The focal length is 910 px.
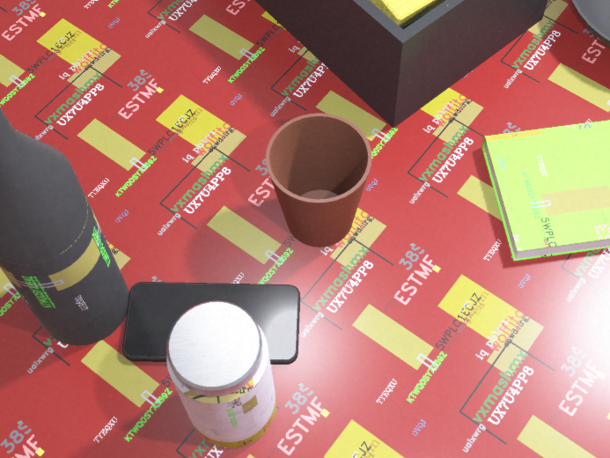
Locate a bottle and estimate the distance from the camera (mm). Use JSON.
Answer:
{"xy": [36, 221], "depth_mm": 581}

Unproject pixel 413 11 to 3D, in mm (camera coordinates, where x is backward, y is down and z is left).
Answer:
(-788, -188, -94)

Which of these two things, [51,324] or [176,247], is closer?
[51,324]

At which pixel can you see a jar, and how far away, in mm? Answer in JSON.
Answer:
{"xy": [222, 373], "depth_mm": 589}

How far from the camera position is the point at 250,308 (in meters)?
0.75

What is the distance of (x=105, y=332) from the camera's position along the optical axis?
74.2 cm

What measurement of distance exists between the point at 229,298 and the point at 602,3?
0.48 metres

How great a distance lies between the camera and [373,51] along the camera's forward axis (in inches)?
30.90

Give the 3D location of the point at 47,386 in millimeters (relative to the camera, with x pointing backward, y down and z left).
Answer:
(-731, 126, 207)

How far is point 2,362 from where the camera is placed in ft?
2.43

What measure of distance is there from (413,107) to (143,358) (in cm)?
33.4

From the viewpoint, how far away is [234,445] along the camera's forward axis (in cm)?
69.1

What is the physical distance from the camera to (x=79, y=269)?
649 millimetres

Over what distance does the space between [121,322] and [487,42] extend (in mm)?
420

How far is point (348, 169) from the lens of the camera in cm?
76.8

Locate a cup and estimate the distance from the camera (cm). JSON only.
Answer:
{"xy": [319, 173], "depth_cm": 78.9}

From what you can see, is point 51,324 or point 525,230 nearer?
point 51,324

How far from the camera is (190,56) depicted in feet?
2.91

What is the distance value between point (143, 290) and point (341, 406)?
19.1 cm
